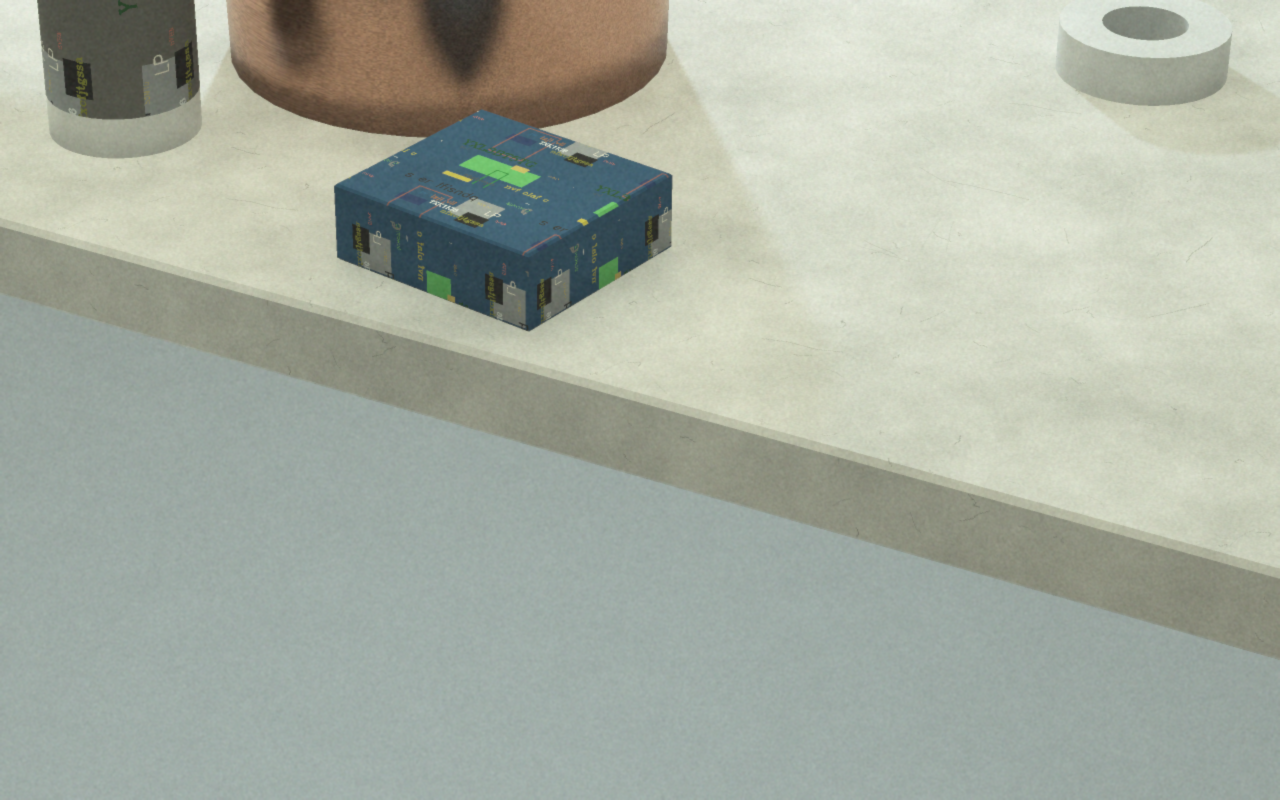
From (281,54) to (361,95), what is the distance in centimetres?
3.6

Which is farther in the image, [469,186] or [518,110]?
[518,110]

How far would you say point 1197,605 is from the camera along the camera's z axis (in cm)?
91.1

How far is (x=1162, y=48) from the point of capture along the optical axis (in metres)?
1.161

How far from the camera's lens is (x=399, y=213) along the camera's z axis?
3.360ft

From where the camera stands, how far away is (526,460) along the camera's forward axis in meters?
2.515

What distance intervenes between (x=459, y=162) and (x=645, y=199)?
2.53 inches

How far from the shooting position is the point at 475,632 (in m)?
2.306

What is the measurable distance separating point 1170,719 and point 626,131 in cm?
118.7

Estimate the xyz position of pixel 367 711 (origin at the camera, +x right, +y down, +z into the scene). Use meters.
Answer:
(-0.190, 0.217, 2.220)

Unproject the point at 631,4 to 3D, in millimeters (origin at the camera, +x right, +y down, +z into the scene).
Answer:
(-3, -142, 1146)

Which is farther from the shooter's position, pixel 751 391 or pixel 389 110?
pixel 389 110

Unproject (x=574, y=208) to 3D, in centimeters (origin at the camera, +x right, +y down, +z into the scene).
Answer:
(-2.1, -6.2, 102.4)

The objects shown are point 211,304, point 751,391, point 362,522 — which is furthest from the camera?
point 362,522

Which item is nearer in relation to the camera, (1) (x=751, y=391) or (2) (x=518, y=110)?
(1) (x=751, y=391)

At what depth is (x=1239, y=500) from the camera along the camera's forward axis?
92.6cm

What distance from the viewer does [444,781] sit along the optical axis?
2.151m

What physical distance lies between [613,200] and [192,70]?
18.3 centimetres

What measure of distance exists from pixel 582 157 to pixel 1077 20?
0.752 feet

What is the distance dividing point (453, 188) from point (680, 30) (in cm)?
21.1

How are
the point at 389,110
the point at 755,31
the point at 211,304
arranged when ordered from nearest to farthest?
the point at 211,304, the point at 389,110, the point at 755,31

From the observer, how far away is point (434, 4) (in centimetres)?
110.7

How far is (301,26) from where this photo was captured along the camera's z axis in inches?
44.41
